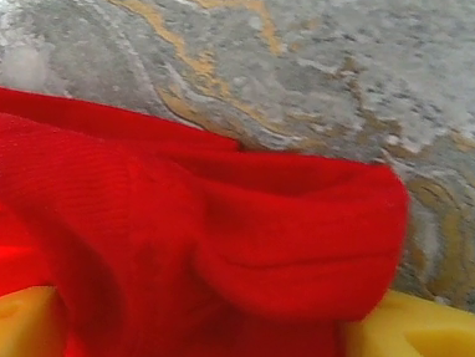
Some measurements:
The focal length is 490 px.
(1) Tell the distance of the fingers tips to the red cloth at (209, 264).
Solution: ~2.3 centimeters.
